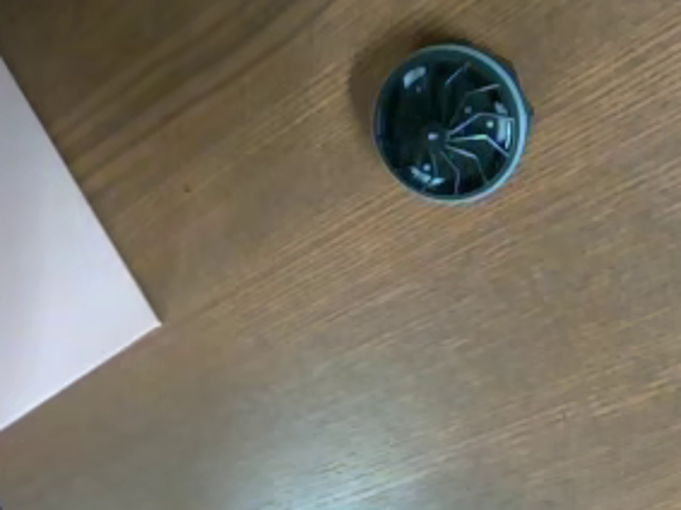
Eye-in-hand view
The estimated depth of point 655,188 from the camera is 0.26 meters.
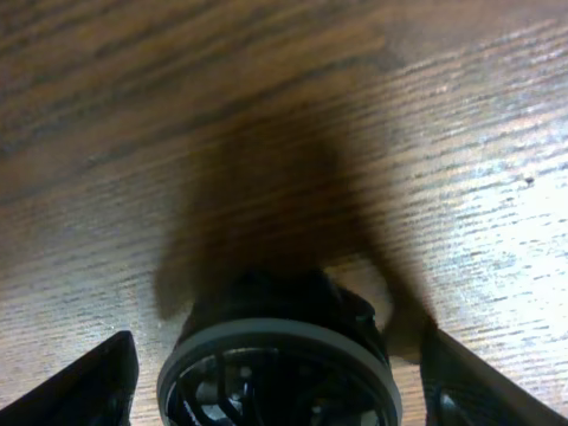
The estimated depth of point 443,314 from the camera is 0.09 meters.
